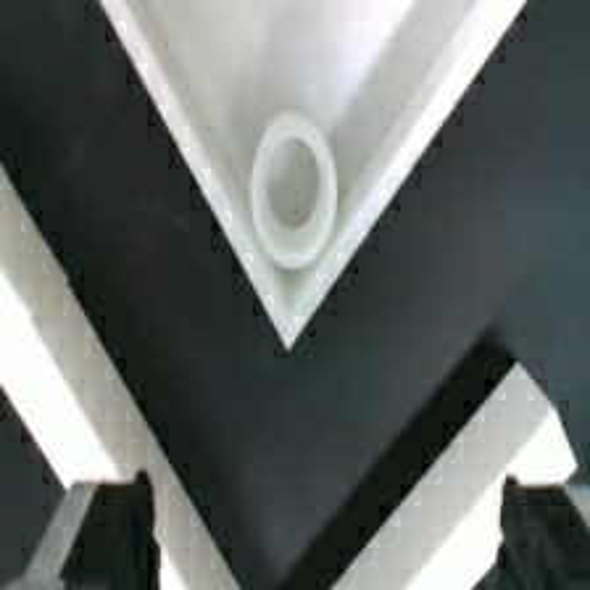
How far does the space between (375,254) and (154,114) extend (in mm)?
102

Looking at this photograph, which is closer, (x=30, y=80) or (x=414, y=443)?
(x=30, y=80)

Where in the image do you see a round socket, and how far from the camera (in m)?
(293,190), 0.182 m

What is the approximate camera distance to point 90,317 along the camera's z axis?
0.621 ft

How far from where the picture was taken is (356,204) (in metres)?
0.16

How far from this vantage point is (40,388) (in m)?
0.17

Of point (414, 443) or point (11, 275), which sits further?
point (414, 443)

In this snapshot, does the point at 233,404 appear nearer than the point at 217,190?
No

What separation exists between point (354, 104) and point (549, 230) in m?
0.10

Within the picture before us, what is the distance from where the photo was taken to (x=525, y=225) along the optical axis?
0.624 feet

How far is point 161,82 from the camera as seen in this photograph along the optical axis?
0.14 m

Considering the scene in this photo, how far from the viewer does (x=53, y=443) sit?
170mm

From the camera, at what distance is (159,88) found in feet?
0.47

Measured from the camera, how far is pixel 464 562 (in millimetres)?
185

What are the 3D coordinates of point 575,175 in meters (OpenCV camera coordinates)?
(0.124, -0.029, 0.188)

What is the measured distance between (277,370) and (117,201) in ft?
0.27

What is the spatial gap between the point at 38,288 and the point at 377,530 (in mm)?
169

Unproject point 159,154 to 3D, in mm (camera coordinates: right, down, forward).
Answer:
(-60, -33, 178)
